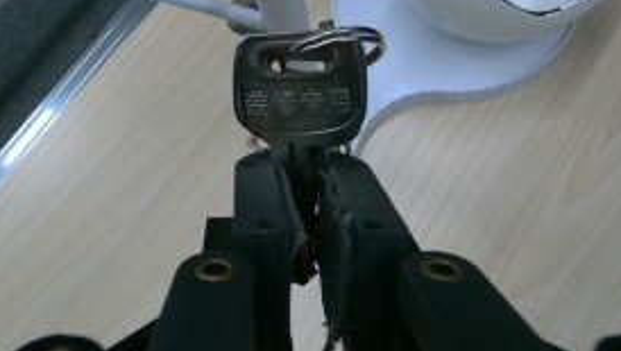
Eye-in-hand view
Query: Give a pixel on the silver metal key, and its distance along the optical axis in metres. If it isn't there, say 'n/a'.
Result: column 300, row 93, 0.114 meters
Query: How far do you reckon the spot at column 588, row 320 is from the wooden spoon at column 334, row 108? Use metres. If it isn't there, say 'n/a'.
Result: n/a
